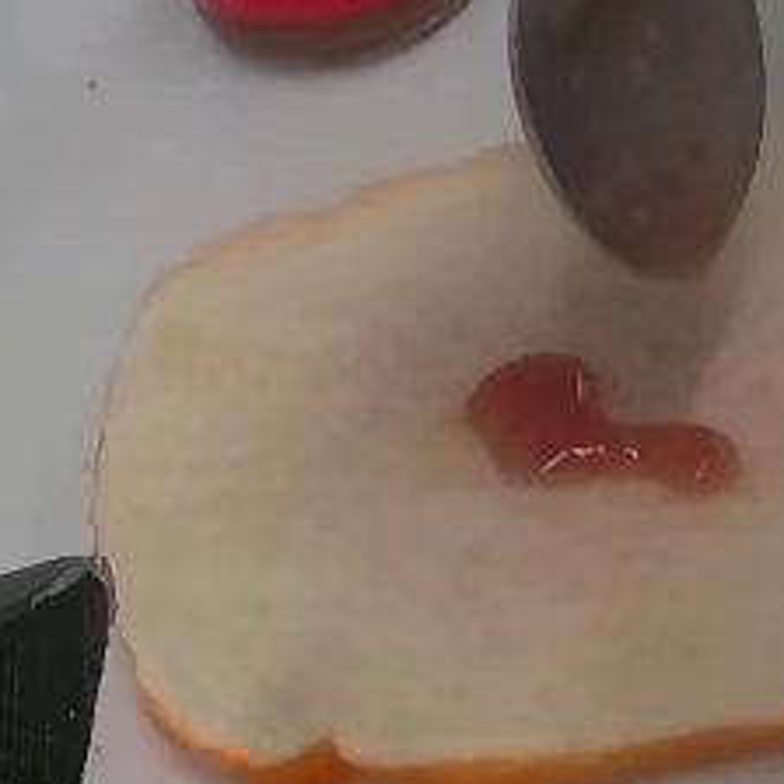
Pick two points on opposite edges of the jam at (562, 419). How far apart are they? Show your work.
True span ~ 3.2 cm
Edges: (466, 412), (717, 432)
Span in pixels = sqrt((717 - 466)**2 + (432 - 412)**2) = 252 px
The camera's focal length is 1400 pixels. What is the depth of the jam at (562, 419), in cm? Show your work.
Depth = focal length * true span / span in pixels = 1400 * 3.2 / 252 = 17.8 cm
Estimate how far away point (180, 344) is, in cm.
19.7
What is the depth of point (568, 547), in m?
0.164
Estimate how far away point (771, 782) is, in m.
0.151
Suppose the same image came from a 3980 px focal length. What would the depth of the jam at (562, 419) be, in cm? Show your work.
Depth = focal length * true span / span in pixels = 3980 * 3.2 / 252 = 50.5 cm
